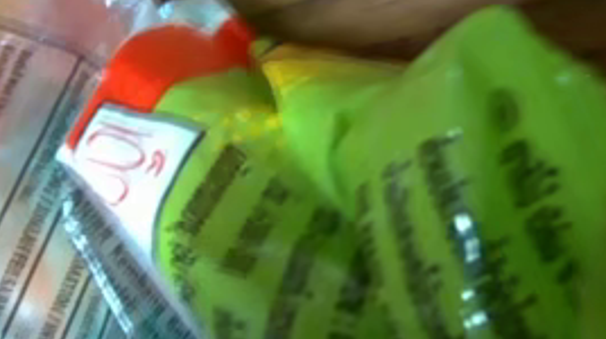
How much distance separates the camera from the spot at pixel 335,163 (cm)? 8.2 cm.
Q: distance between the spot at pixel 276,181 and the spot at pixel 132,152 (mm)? 19 mm.
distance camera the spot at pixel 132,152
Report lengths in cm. 9.1 cm.
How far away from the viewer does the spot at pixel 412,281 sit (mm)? 72 mm.
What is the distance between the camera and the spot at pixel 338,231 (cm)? 8.1 cm.
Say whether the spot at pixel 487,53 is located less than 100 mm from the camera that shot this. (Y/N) Y.
